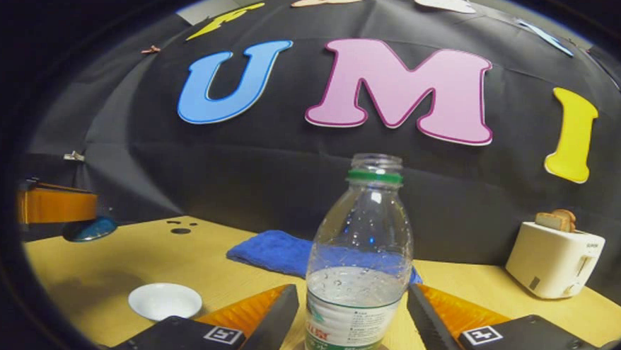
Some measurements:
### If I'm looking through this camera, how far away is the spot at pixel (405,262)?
4.9 inches

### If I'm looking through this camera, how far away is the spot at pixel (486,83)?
17.2 inches

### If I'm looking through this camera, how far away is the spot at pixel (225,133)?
25.0 inches

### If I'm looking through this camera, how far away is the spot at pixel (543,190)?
15.2 inches

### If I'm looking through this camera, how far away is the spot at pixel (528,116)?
15.7 inches

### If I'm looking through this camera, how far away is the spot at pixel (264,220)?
24.1 inches

